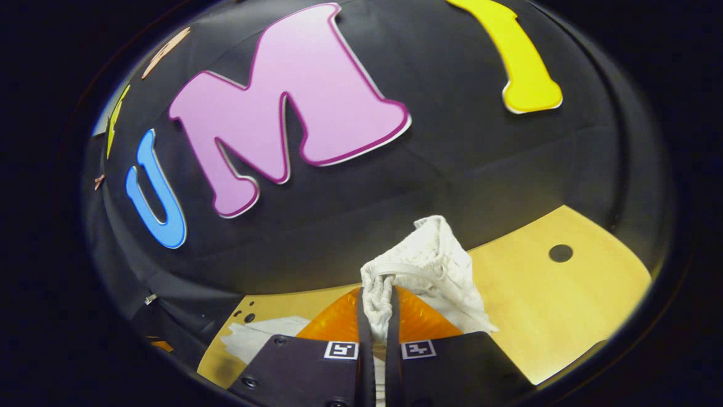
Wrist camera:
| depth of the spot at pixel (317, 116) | 22.6 cm |
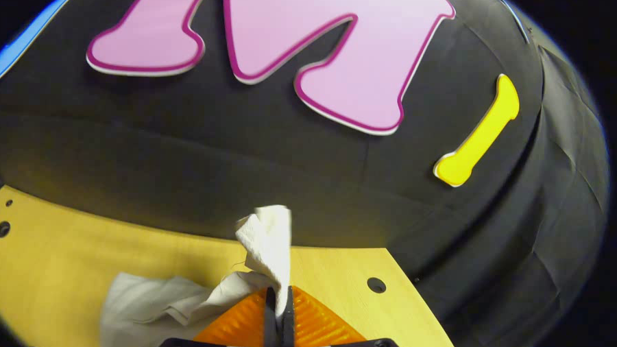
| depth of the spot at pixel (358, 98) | 21.4 cm |
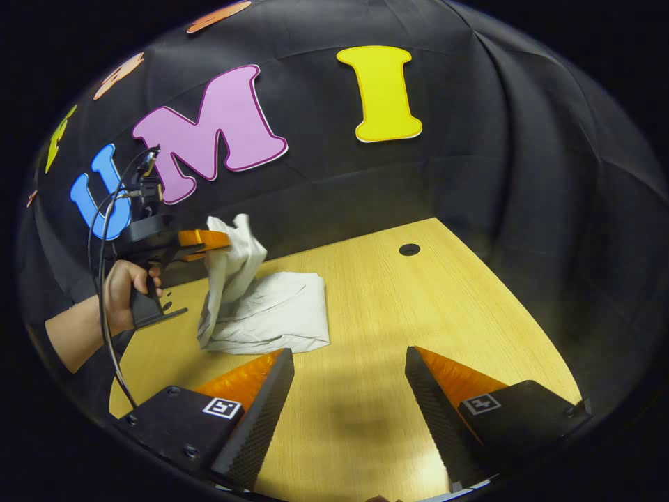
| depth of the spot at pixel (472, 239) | 63.5 cm |
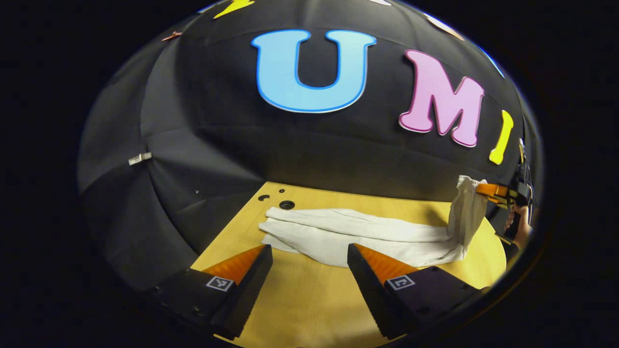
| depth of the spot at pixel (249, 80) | 33.7 cm |
